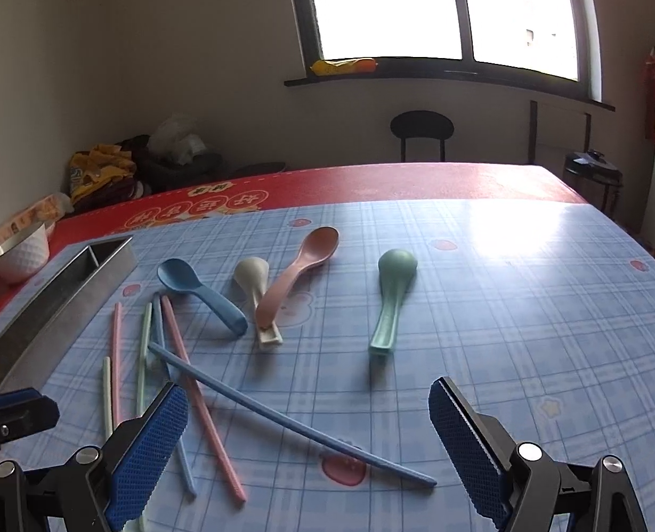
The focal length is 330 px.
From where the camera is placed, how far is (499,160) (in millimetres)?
1235

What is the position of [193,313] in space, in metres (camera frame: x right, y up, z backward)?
(-0.121, -0.041, -0.277)

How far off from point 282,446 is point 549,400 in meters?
0.168

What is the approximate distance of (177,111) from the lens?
1.189m

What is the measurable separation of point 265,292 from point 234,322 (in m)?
0.045

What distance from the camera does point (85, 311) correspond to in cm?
27.5

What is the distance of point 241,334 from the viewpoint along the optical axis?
24.7 cm

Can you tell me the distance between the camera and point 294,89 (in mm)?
1157

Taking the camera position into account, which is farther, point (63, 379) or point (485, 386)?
point (63, 379)

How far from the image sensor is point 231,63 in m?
1.102

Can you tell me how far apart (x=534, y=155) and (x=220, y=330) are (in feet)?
4.907

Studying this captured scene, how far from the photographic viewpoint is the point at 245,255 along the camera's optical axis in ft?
1.173

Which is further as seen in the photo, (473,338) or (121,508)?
(473,338)

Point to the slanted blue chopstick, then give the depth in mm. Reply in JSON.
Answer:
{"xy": [294, 422], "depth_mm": 167}

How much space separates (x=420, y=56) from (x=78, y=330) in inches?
57.48

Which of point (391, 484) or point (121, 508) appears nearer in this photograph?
point (121, 508)

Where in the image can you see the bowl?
[19, 256]

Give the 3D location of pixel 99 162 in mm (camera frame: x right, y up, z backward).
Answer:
(-784, 389, -916)

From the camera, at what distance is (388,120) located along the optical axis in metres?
1.202
